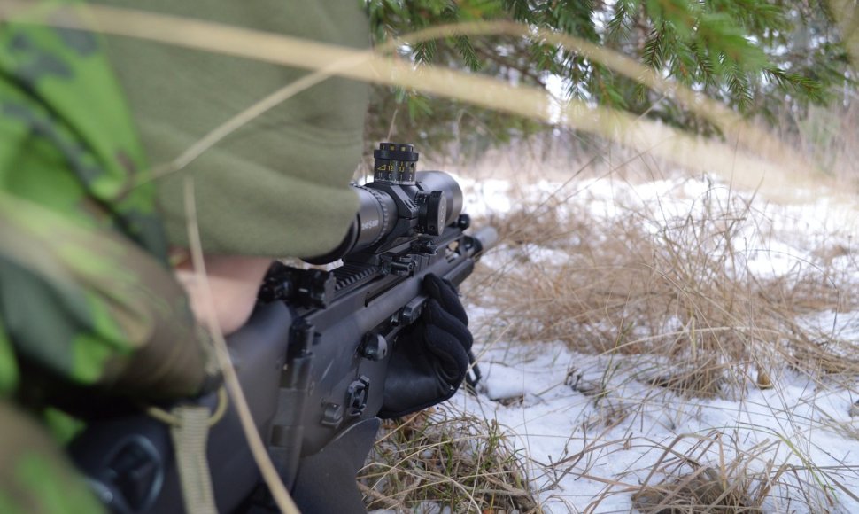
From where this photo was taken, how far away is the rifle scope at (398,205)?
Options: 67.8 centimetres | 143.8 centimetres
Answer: 67.8 centimetres
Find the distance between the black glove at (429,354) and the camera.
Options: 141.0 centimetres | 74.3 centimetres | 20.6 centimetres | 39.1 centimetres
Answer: 74.3 centimetres
